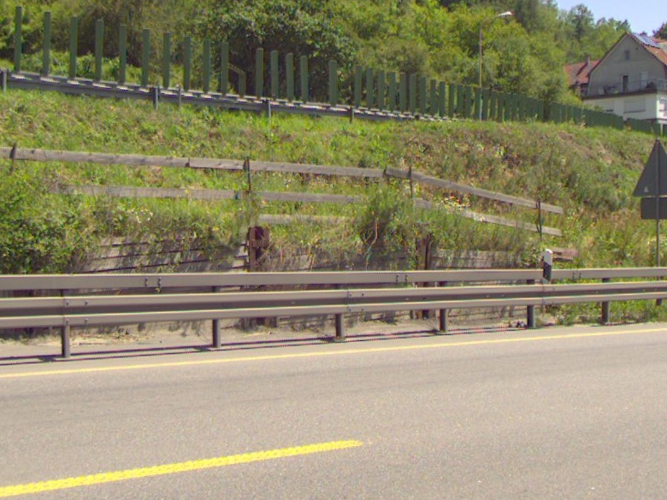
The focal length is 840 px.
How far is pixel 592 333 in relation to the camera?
12754mm

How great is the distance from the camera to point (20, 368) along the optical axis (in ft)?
27.0

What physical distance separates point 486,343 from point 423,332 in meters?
1.30

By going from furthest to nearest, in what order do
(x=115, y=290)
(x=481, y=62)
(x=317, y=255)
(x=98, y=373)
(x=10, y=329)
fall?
(x=481, y=62)
(x=317, y=255)
(x=115, y=290)
(x=10, y=329)
(x=98, y=373)

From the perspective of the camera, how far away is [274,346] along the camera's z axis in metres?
10.3

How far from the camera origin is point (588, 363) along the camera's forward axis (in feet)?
32.1

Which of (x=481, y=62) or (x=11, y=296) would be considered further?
(x=481, y=62)

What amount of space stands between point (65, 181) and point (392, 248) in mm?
5985

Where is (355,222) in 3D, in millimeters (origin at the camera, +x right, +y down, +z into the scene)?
(337, -456, 14442)

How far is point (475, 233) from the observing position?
1629 cm

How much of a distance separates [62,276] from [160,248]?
9.26 ft

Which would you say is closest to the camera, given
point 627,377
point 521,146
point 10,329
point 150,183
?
point 627,377

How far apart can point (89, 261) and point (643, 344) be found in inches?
295

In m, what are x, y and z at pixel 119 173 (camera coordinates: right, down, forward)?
(-3.71, -1.27, 14.16)

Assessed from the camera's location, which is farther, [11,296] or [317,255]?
[317,255]

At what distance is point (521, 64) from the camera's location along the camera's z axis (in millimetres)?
54290

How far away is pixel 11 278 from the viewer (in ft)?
29.1

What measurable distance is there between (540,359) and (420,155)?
45.9 feet

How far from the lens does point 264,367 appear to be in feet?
29.1

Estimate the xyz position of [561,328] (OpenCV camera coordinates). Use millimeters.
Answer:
(3340, 1119, 13100)

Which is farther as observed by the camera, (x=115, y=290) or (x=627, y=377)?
(x=115, y=290)

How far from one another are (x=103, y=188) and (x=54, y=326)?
6.64 ft

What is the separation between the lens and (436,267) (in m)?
12.9
